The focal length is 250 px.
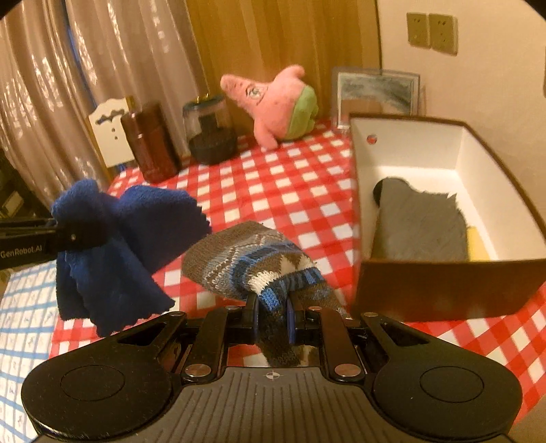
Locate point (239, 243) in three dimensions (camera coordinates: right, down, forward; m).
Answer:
(-0.020, 0.005, 0.151)

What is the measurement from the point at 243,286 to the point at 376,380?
9.0cm

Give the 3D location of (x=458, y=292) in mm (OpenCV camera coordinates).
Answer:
(181, 55, 197)

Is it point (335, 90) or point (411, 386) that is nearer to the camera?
point (411, 386)

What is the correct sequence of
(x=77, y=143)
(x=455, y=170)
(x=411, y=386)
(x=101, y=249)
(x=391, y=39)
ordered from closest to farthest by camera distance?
(x=411, y=386) < (x=101, y=249) < (x=455, y=170) < (x=391, y=39) < (x=77, y=143)

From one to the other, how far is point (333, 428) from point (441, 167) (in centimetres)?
55.3

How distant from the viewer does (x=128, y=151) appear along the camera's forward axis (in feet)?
4.110

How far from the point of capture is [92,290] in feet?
0.532

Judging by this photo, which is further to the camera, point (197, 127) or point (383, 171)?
point (197, 127)

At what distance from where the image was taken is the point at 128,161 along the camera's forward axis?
4.678ft

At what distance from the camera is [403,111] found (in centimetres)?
48.6

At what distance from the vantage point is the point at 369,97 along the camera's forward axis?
513mm

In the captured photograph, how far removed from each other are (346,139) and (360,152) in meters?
0.136

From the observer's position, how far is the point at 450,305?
21.4 centimetres

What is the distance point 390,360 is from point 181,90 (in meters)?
1.584

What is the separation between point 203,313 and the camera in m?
0.319

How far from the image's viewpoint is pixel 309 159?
1.765 ft

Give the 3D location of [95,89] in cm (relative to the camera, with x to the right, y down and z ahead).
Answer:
(-106.1, -88.1, 106.0)

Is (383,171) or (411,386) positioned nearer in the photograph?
(411,386)

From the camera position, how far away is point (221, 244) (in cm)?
15.6

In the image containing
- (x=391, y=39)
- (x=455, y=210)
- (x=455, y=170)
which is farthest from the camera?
(x=391, y=39)

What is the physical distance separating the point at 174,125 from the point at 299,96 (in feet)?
3.812

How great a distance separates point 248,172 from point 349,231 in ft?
0.893
